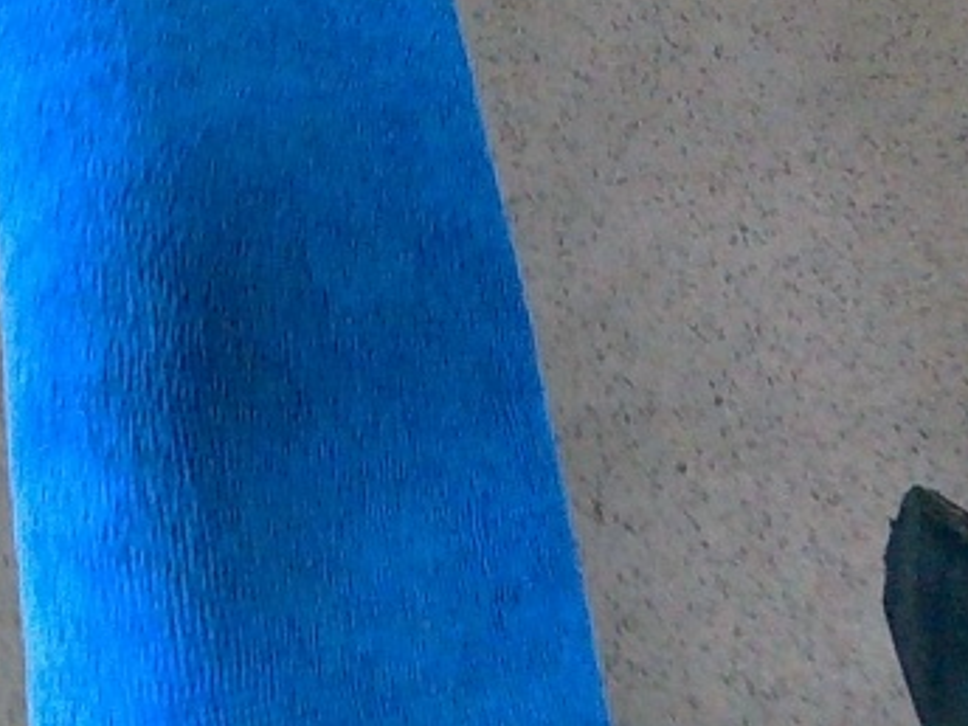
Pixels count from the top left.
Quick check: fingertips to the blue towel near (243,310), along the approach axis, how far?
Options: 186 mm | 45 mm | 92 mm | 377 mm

92 mm

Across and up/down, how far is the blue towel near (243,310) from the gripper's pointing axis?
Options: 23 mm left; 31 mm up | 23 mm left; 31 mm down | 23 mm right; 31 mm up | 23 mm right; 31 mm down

23 mm left; 31 mm down

